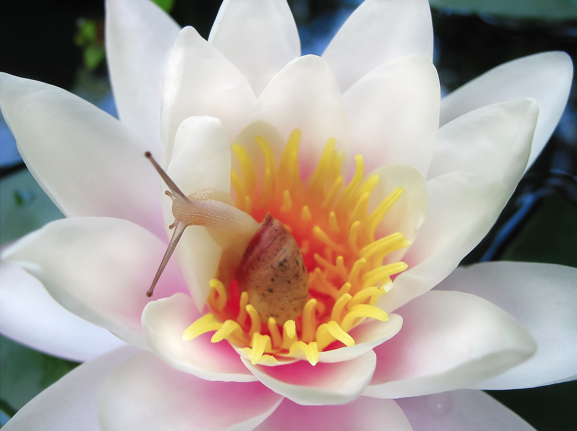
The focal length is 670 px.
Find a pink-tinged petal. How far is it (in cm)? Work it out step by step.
Position in the image: (193, 177)
Edges: (198, 309), (200, 116)
Apparent size = √((200 − 198)² + (309 − 116)²) = 193 px
Actual size ≈ 2.7 cm
Depth = focal length × actual size ÷ apparent size = 670 × 2.7 ÷ 193 = 9.4 cm
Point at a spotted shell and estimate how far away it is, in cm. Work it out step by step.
Position in the image: (274, 272)
Edges: (267, 214), (281, 323)
Apparent size = √((281 − 267)² + (323 − 214)²) = 110 px
Actual size ≈ 1.6 cm
Depth = focal length × actual size ÷ apparent size = 670 × 1.6 ÷ 110 = 9.7 cm
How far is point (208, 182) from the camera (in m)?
0.095
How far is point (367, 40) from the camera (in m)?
0.111
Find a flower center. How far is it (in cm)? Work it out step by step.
Position in the image: (321, 249)
Edges: (276, 363), (341, 153)
Apparent size = √((341 − 276)² + (363 − 153)²) = 220 px
Actual size ≈ 3.4 cm
Depth = focal length × actual size ÷ apparent size = 670 × 3.4 ÷ 220 = 10.4 cm
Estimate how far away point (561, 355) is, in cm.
9.3
